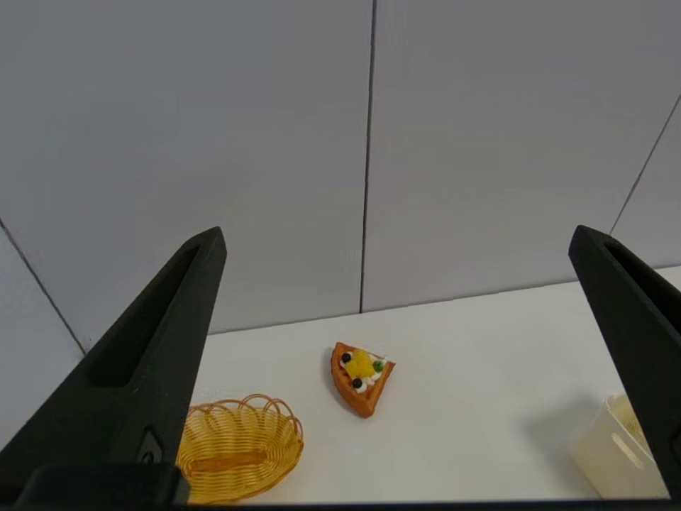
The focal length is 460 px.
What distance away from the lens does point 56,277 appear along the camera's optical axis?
0.570 meters

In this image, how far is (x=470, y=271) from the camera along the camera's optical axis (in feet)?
2.295

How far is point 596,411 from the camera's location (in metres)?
0.579

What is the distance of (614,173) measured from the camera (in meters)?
0.622

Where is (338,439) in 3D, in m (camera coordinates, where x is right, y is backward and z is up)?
(-0.001, -0.563, -0.228)

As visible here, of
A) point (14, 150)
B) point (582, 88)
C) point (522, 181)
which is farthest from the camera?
point (522, 181)

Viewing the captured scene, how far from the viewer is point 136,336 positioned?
0.087m

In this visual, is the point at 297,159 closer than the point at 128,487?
No

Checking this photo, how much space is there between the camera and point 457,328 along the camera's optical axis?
2.257ft

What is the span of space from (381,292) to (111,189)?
384 mm

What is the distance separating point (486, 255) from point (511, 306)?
0.334 feet

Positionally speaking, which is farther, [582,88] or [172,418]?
[582,88]

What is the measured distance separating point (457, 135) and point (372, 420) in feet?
1.212

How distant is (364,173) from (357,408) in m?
0.292

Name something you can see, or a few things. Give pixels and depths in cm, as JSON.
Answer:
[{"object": "triangle bread", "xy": [360, 378], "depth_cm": 57.2}]

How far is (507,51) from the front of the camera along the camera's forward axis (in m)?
0.481

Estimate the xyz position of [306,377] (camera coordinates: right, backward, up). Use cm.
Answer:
(-4.5, -62.8, -16.7)

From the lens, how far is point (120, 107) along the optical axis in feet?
1.492
